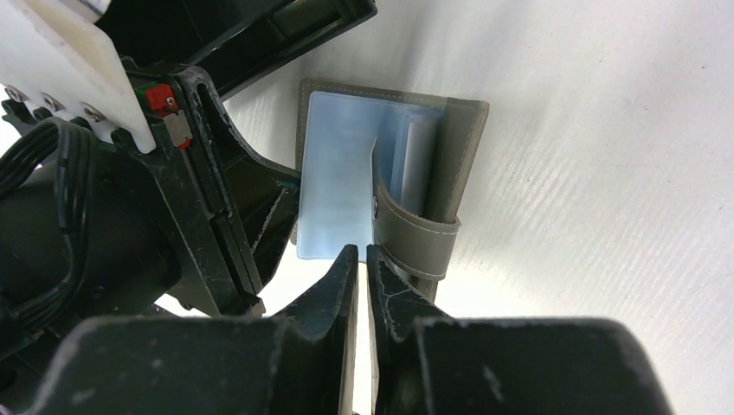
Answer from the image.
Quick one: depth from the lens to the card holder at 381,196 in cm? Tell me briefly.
The depth is 16.6 cm.

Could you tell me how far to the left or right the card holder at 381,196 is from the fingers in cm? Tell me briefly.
For the card holder at 381,196: 0.9 cm to the right.

